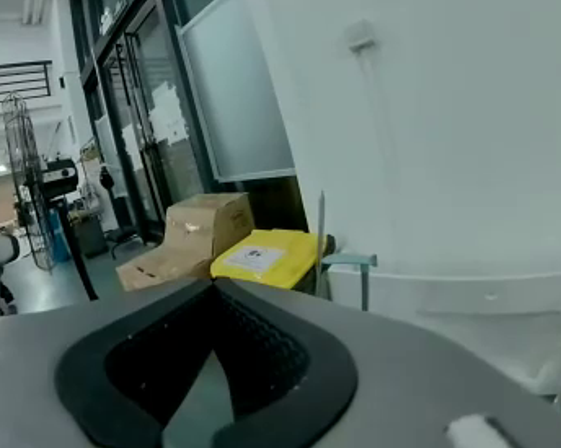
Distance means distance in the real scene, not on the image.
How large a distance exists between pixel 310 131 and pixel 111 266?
265.0 cm

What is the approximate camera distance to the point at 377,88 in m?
0.733

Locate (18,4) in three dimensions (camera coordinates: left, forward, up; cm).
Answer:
(491.3, 172.4, 404.0)

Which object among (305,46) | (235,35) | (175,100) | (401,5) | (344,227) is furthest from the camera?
(175,100)

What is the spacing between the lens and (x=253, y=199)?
6.450ft

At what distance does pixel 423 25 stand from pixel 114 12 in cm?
274.8

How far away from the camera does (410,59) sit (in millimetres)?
639

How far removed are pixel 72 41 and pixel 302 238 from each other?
15.635ft

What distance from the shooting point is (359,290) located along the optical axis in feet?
2.791

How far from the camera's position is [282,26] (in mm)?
759

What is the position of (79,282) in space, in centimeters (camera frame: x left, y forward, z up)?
(206.0, 211.7, -75.5)

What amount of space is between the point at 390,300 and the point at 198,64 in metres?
1.790

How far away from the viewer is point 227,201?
133.8 cm

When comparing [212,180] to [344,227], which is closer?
[344,227]

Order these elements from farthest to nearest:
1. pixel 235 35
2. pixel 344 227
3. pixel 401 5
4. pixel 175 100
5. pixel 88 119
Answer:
pixel 88 119
pixel 175 100
pixel 235 35
pixel 344 227
pixel 401 5

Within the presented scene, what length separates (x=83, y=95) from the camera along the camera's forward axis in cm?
274.5

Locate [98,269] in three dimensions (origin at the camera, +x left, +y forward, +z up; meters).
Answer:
(2.008, 2.376, -0.633)

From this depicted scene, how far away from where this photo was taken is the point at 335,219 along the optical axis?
1032 millimetres

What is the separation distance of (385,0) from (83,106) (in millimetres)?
4263

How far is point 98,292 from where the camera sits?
190.9cm

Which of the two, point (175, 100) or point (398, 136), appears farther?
point (175, 100)

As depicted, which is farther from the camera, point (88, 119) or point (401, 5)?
point (88, 119)

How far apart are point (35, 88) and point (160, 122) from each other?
3.793 metres
